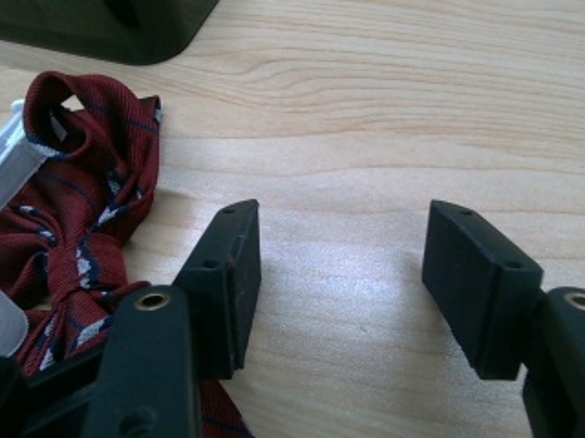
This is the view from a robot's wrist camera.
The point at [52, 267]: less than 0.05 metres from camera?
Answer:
no
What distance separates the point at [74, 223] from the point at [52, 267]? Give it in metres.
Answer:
0.012 metres
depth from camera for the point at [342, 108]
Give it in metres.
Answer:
0.140 metres
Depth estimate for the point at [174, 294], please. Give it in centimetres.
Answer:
6.6 centimetres
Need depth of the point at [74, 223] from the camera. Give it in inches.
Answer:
4.1 inches
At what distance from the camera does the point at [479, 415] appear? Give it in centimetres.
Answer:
9.1 centimetres
